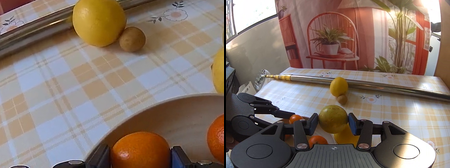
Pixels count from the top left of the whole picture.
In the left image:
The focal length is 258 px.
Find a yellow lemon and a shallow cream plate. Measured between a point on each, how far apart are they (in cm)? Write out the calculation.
Yellow lemon: at (98, 18), depth ~ 25.0 cm
Shallow cream plate: at (178, 110), depth ~ 19.3 cm
Gap in the image plane ~ 11.2 cm
Depth gap = 25.0 - 19.3 = 5.7 cm
Total distance = sqrt(gap in the image plane**2 + depth gap**2) = sqrt(11.2**2 + 5.7**2) = 12.6 cm
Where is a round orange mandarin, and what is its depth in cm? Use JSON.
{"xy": [139, 158], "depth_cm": 13.7}
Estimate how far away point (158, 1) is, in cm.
34.6
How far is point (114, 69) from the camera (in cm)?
25.8
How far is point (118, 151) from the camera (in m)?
0.143
